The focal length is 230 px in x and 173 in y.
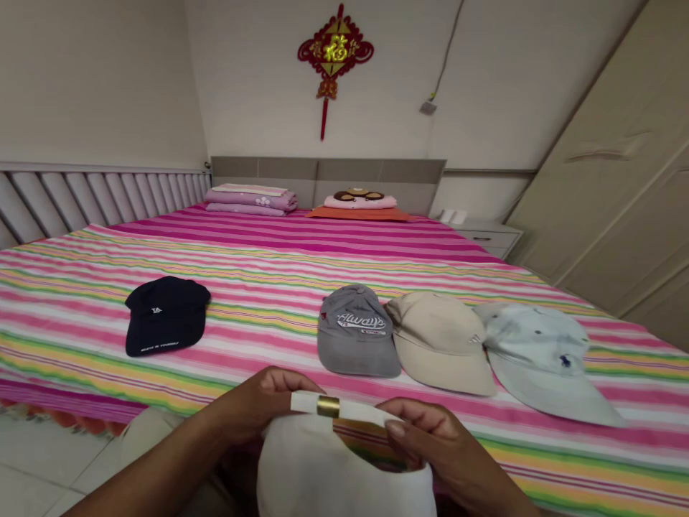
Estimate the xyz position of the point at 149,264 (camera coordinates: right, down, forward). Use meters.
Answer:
(-0.693, 0.028, 0.669)

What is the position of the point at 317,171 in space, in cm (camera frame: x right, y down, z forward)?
(-24.5, -100.4, 198.1)

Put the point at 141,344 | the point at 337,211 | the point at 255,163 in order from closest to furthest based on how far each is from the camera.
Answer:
the point at 141,344 < the point at 337,211 < the point at 255,163

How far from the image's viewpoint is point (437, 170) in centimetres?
205.6

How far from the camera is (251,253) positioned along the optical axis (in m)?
0.869

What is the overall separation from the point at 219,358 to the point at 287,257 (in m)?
0.554

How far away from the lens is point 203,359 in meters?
0.380

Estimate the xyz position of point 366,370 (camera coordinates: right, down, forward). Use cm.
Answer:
(3.4, 25.7, 40.6)

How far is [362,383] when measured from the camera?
1.325ft

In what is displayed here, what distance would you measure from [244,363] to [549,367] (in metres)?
0.531

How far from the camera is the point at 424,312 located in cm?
51.7

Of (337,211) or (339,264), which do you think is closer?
(339,264)

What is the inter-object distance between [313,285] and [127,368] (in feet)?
1.638

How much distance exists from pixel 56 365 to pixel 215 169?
2.234 meters

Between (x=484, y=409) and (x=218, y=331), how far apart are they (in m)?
0.501

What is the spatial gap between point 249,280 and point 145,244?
0.619m

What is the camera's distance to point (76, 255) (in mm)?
657

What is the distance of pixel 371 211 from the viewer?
173.6 cm

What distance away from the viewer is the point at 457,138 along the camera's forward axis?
1.963 metres

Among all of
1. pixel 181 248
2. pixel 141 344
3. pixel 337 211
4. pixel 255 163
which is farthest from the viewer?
pixel 255 163

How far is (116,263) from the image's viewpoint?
0.640 meters

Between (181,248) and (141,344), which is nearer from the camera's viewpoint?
(141,344)

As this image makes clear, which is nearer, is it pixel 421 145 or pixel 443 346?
pixel 443 346
